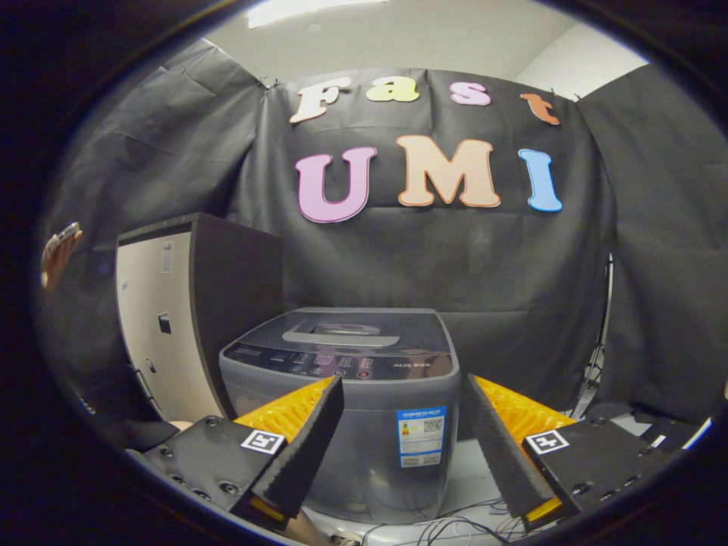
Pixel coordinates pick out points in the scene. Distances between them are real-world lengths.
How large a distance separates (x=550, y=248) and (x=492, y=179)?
0.336 meters

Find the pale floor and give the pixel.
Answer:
(474, 478)

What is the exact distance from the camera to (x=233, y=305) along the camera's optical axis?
41.9 centimetres

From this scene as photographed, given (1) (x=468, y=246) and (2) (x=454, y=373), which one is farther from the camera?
(1) (x=468, y=246)

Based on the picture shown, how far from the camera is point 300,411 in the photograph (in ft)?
0.343

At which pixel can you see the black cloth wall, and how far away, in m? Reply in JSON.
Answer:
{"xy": [527, 258], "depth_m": 0.676}

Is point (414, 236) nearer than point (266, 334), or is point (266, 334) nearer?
point (266, 334)

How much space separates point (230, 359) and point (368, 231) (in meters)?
0.582

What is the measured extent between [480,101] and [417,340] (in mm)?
1048

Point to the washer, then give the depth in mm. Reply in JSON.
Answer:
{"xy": [351, 391], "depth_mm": 257}

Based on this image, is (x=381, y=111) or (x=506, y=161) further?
(x=381, y=111)

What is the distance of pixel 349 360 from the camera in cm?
33.7

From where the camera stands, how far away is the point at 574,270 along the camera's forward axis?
25.50 inches

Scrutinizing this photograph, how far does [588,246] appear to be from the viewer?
644 mm

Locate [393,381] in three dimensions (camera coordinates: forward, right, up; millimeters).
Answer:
(265, 31, -145)

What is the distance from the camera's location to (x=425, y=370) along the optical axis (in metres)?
0.288

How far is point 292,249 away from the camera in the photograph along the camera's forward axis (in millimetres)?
847

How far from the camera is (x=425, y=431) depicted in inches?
9.60

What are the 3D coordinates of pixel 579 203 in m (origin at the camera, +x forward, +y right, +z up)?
(0.630, 0.780, 0.319)

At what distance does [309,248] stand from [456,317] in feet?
1.782

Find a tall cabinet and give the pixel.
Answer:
(178, 318)
